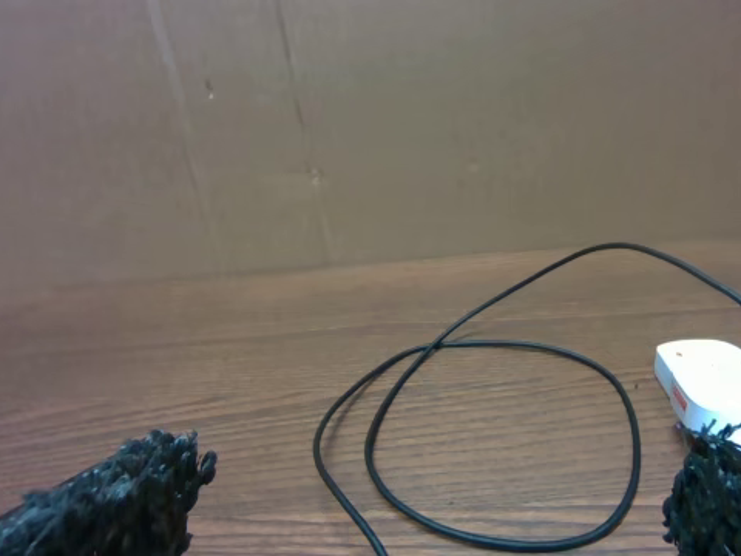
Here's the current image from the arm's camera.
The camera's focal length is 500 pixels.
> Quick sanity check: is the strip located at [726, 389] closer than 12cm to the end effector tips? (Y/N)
N
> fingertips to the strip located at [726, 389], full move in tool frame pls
16.4cm to the right, 11.0cm down, 16.6cm forward
